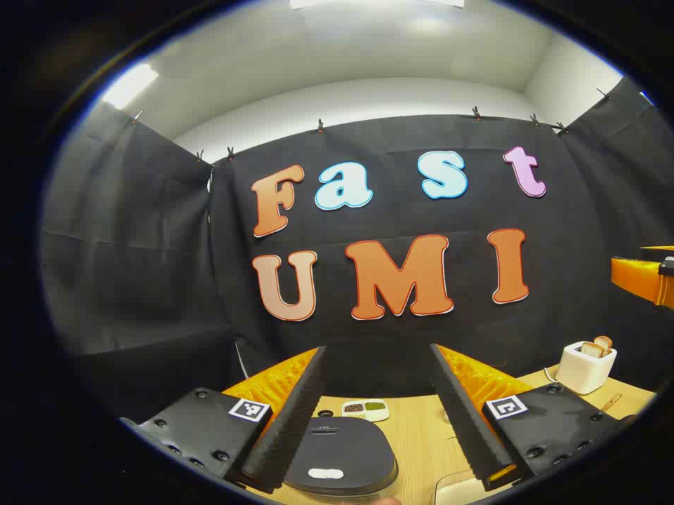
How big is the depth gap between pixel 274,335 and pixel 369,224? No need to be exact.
approximately 14 centimetres
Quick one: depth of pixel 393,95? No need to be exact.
approximately 108 centimetres
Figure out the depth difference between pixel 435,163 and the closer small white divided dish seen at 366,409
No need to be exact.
approximately 15 centimetres
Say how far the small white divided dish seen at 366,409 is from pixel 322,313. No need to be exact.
approximately 45 centimetres
